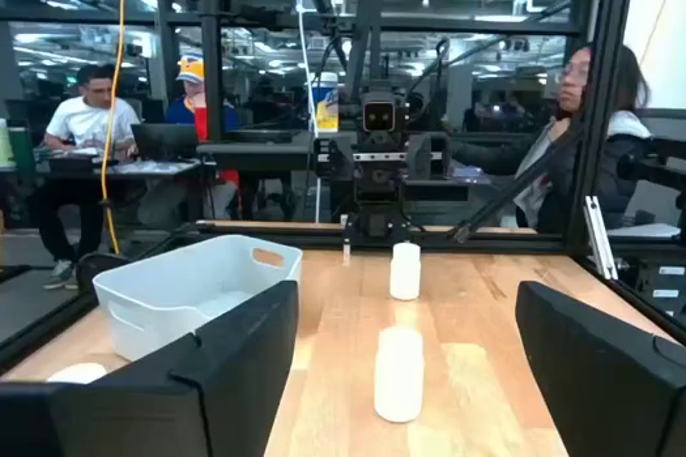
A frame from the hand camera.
How far does the camera sit from the bottle @ (399, 359)? No need to be exact.
Answer:
approximately 33 cm
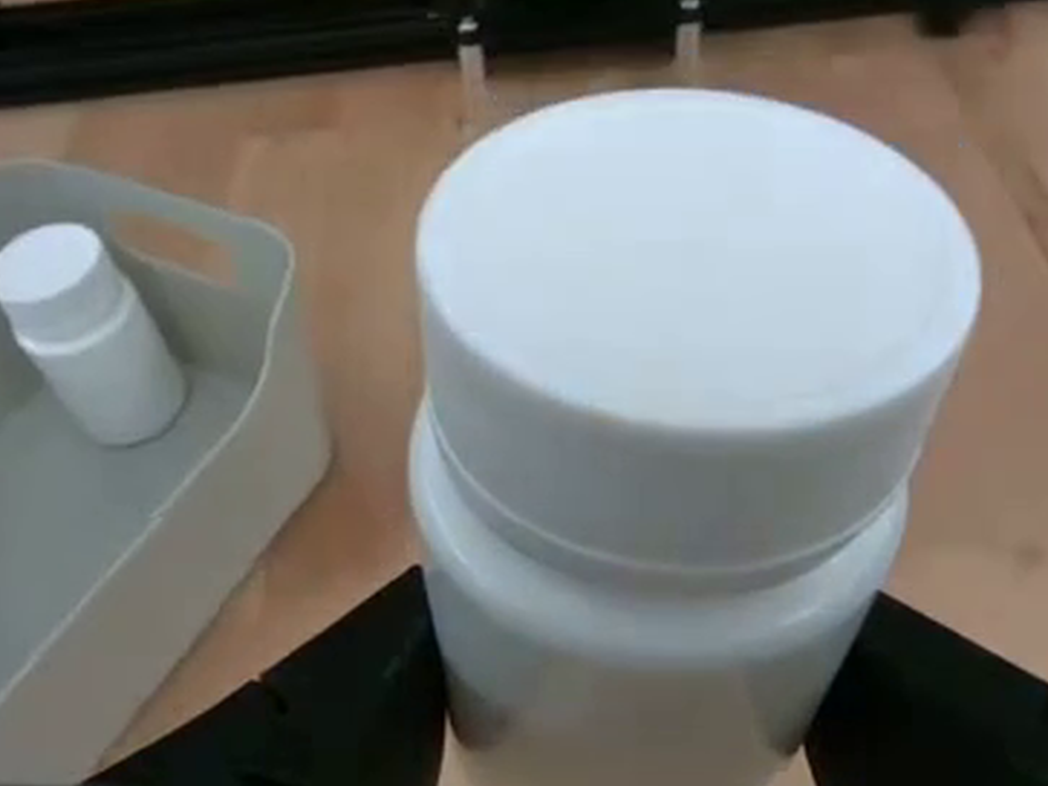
How far does the camera sit from the bottle @ (82, 325)? No need to be exact.
Answer:
approximately 29 cm
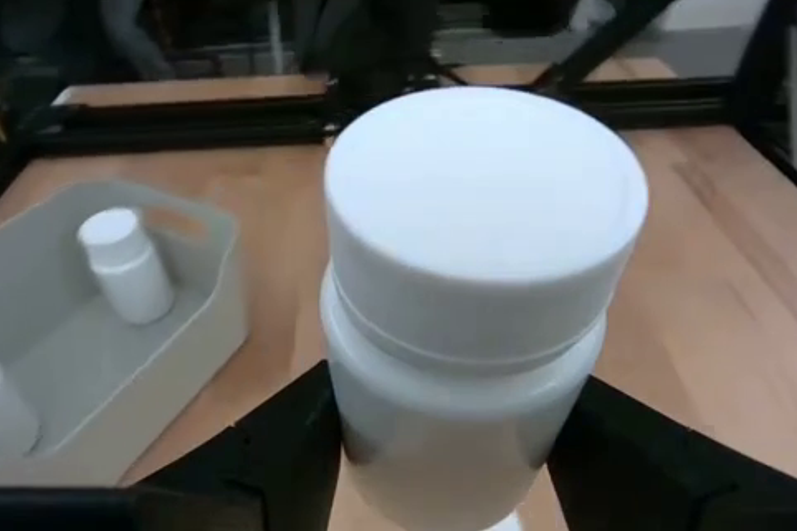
How far does the camera sit from the bottle @ (114, 239)? No need to be exact.
Answer:
approximately 32 cm
